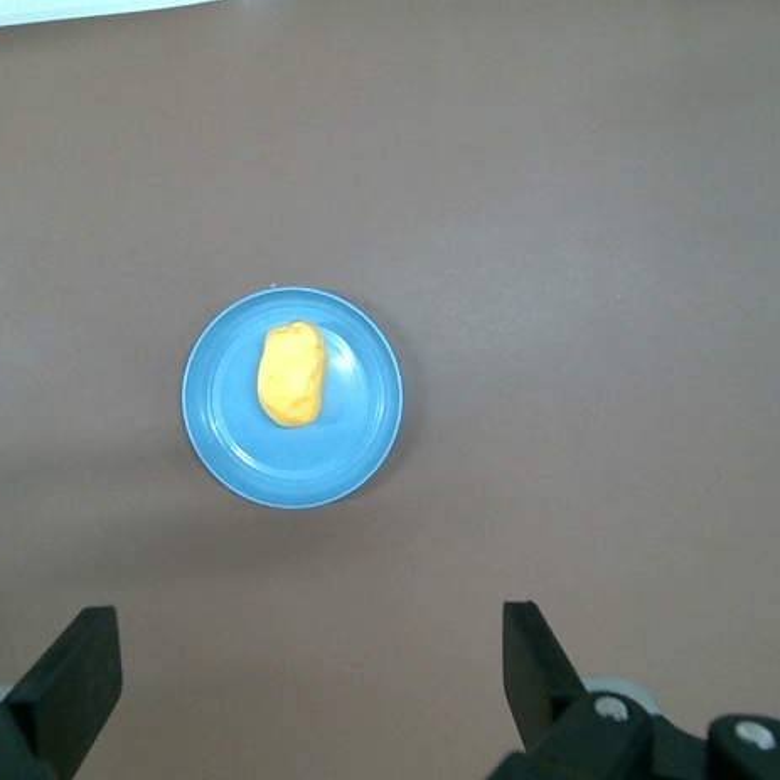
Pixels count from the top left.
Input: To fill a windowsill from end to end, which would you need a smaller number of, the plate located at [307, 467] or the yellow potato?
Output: the plate
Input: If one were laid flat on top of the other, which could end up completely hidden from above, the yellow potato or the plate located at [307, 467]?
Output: the yellow potato
